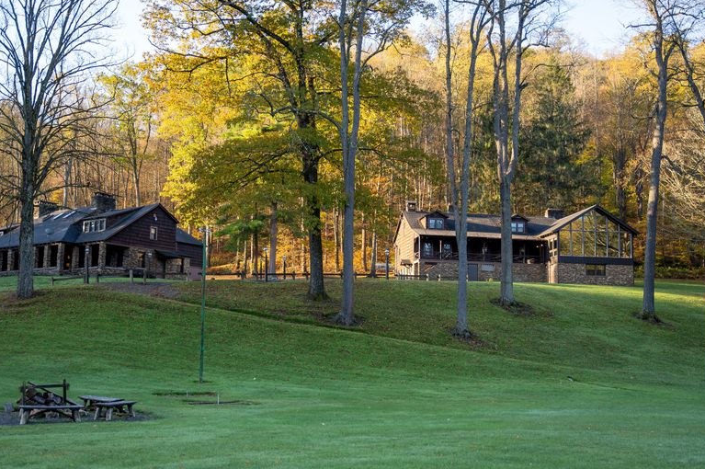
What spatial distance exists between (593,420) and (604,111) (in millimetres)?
65103

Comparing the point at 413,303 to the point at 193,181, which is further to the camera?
the point at 413,303

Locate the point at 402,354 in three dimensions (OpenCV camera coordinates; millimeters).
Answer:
(2013, 4875, 26918)

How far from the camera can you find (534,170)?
67.0 metres

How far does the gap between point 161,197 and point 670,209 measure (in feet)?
180

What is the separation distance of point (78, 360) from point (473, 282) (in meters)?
29.4

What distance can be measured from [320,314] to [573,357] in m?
12.0

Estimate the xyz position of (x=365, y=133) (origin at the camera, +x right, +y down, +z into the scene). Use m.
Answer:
(0.64, -5.08, 33.57)

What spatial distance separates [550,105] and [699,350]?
37637 mm

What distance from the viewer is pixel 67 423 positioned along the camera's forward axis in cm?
1239

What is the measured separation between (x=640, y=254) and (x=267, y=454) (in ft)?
220

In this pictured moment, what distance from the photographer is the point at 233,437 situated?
10117mm

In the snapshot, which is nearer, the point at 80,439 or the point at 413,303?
the point at 80,439

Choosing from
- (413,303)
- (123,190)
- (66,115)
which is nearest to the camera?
(66,115)

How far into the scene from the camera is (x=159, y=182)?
254ft

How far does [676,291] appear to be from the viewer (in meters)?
49.6

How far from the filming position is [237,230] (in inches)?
1952

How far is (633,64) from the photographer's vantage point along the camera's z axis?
55.8 metres

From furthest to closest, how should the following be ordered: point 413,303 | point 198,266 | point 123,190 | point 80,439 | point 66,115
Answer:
point 123,190 → point 198,266 → point 413,303 → point 66,115 → point 80,439

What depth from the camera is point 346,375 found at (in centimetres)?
2295

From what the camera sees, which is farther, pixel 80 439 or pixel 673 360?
pixel 673 360

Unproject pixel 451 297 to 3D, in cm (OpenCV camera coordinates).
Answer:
(585, 372, 3924)

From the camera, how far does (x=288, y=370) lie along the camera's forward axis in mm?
23244
